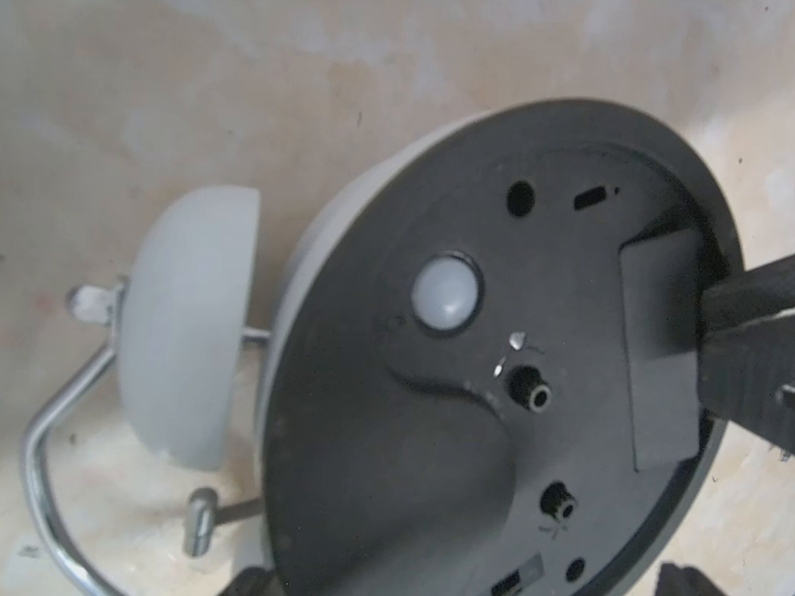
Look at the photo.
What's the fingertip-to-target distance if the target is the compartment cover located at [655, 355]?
5.5cm
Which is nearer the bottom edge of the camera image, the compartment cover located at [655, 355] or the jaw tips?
the jaw tips
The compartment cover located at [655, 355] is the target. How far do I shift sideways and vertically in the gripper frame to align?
4.0cm to the right, then 3.2cm up
